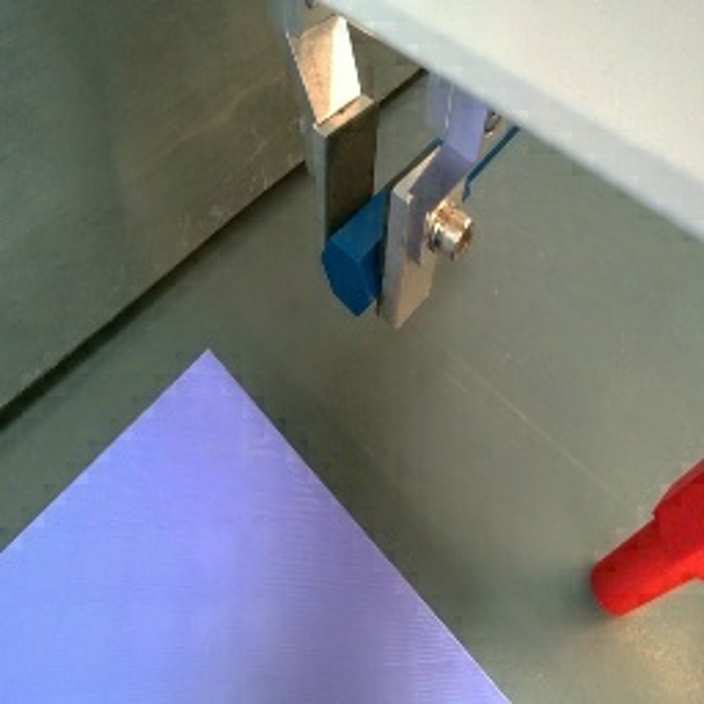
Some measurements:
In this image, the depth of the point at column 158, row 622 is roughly 0.099 m.
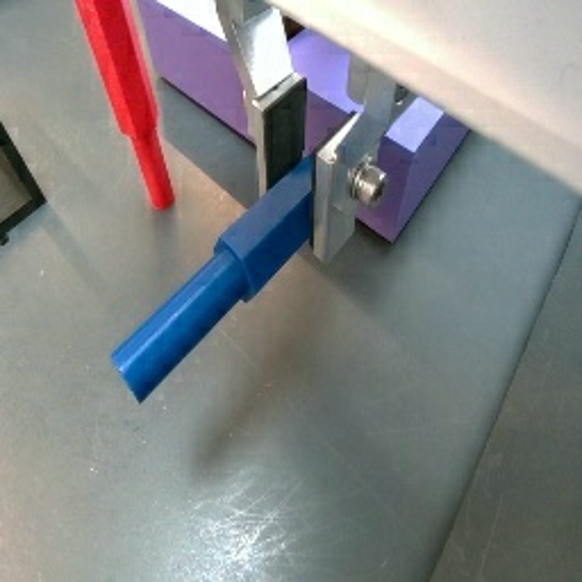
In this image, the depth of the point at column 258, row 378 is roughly 0.178 m.
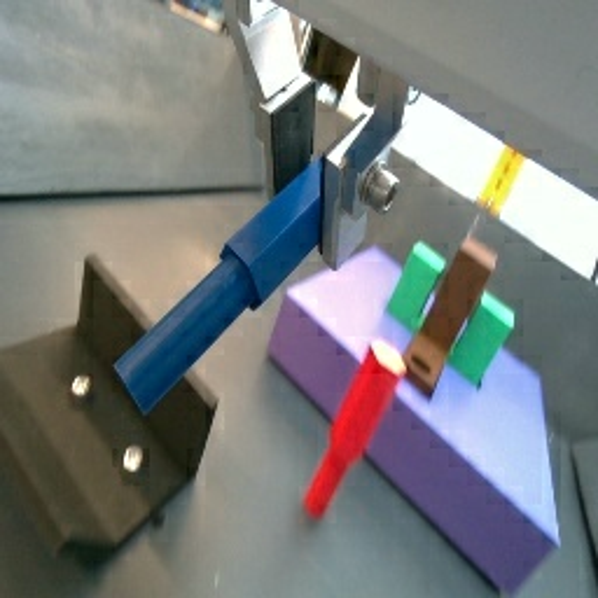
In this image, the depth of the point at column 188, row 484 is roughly 0.217 m.
